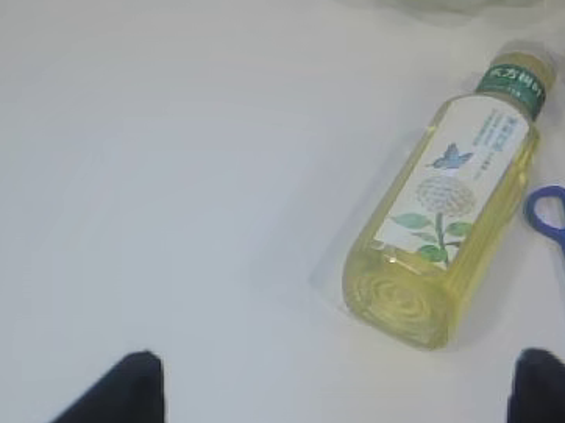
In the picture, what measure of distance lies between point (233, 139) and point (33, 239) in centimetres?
13.0

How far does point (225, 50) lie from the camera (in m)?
0.525

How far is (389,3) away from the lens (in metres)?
0.559

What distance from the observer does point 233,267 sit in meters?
0.419

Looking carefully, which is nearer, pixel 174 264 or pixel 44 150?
pixel 174 264

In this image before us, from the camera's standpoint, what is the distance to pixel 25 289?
409 millimetres

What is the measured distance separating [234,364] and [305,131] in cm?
16.3

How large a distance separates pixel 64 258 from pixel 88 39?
178 millimetres

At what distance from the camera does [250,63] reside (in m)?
0.518

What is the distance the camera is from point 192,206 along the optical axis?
0.443 meters

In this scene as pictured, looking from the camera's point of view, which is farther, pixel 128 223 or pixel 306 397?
pixel 128 223

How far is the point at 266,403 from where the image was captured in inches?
14.63

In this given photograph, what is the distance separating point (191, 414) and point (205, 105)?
0.206 metres

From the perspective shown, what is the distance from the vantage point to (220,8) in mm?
551

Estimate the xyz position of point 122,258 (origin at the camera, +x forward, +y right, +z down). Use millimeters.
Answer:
(422, -86, 25)

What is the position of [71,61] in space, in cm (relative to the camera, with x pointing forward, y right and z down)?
(51.5, -13.9, -9.9)

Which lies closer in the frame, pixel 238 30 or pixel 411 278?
pixel 411 278

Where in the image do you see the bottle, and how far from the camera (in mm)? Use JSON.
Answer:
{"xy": [450, 209], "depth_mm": 365}
